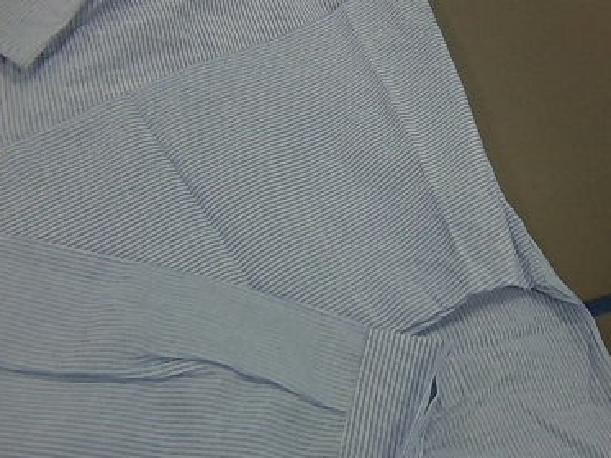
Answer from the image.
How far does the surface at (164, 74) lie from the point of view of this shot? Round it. 44 cm
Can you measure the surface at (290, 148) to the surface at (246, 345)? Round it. 13 cm
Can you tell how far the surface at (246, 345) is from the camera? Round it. 35 cm
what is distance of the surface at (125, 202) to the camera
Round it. 39 cm
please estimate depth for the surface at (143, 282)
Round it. 37 cm
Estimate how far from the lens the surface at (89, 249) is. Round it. 37 cm
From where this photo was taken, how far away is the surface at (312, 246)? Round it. 39 cm
